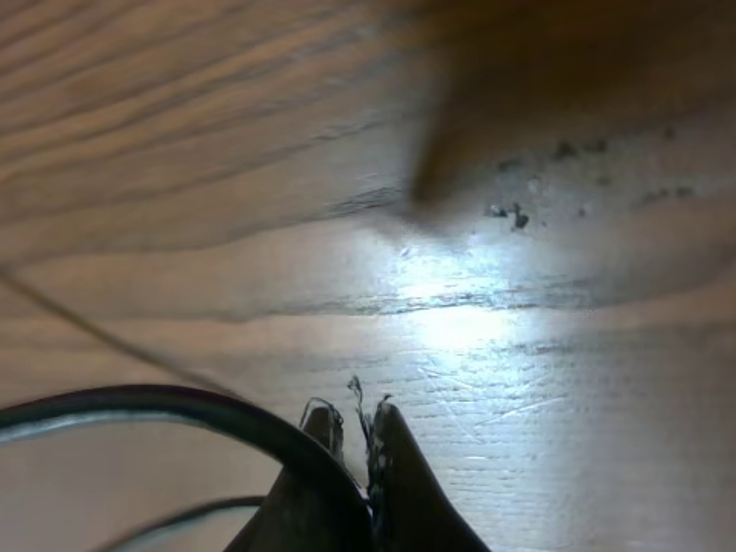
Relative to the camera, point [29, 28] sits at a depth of 4.6 in.
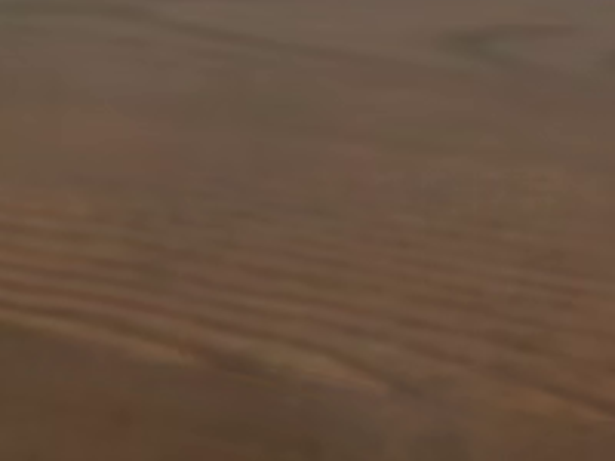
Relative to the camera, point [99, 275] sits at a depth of 14.6 in.
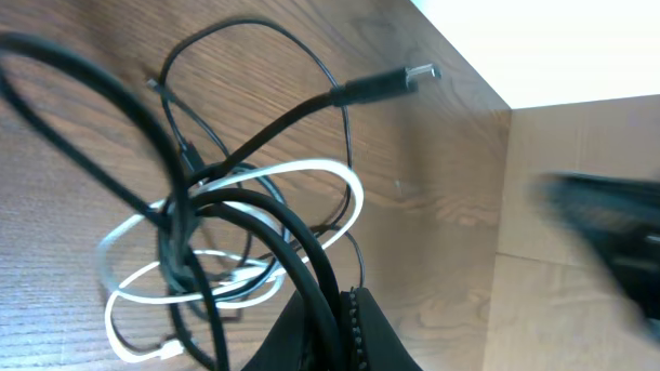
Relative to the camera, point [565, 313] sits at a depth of 32.8 in.
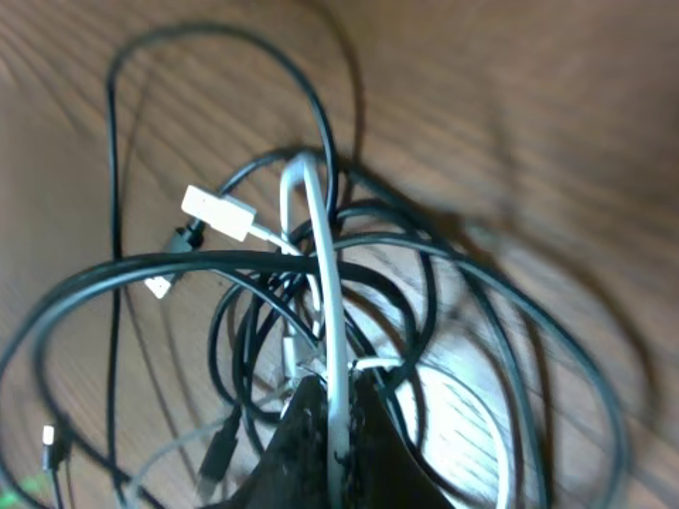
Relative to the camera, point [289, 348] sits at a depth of 7.8 in.
